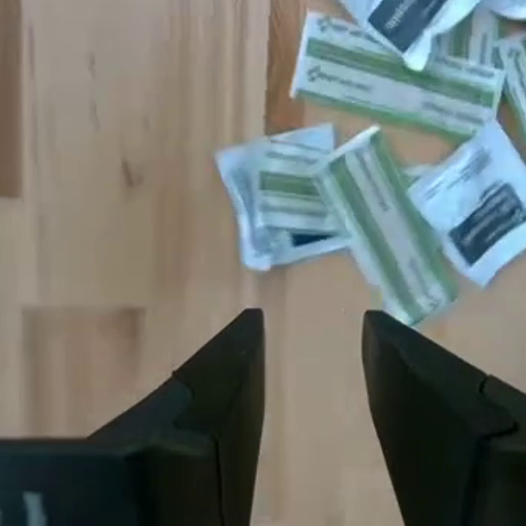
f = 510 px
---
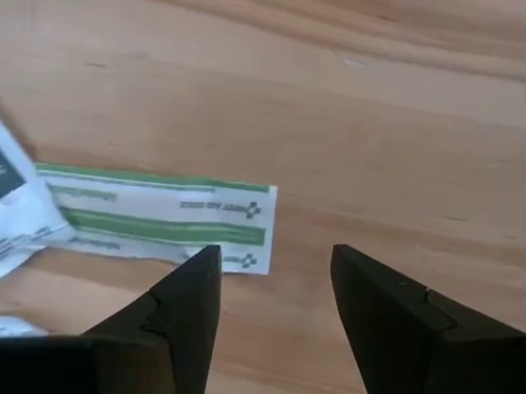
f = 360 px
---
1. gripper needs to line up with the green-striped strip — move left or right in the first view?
Right.
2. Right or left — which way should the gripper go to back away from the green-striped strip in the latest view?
Right.
